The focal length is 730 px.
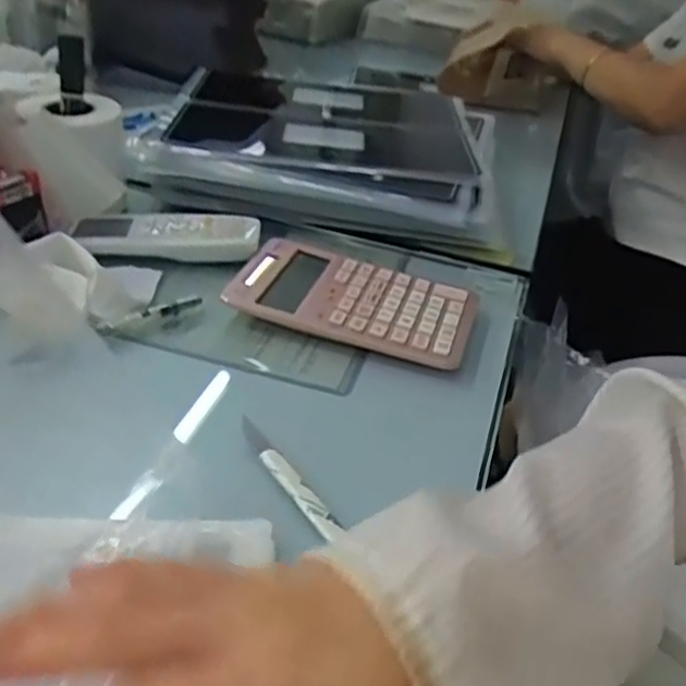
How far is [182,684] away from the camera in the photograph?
8.73 inches

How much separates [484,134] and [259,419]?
53.1 cm

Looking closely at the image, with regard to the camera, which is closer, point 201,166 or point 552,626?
point 552,626

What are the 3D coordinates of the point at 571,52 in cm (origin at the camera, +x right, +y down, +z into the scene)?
(33.0, -42.0, 105.2)

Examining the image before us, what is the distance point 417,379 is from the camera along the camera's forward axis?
489 mm

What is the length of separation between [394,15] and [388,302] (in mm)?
1032

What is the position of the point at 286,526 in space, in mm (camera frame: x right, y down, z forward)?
(-30, 98, 389)

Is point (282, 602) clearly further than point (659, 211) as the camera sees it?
No

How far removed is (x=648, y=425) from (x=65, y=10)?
780 millimetres

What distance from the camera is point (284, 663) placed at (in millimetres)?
226

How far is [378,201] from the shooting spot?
2.000 feet

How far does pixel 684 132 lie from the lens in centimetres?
90.7

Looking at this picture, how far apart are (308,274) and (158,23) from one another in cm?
74.8

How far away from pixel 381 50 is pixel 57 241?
111.3 cm

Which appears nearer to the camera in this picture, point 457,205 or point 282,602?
point 282,602

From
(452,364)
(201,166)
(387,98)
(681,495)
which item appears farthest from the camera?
(387,98)

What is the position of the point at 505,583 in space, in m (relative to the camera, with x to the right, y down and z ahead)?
(0.057, 0.085, 0.256)

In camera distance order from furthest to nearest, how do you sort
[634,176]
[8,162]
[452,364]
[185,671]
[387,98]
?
1. [634,176]
2. [387,98]
3. [8,162]
4. [452,364]
5. [185,671]

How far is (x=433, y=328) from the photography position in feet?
1.70

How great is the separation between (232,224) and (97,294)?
0.14 metres

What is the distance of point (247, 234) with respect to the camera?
2.008ft

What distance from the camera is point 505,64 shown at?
1.07 metres

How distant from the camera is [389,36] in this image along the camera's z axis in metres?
1.42
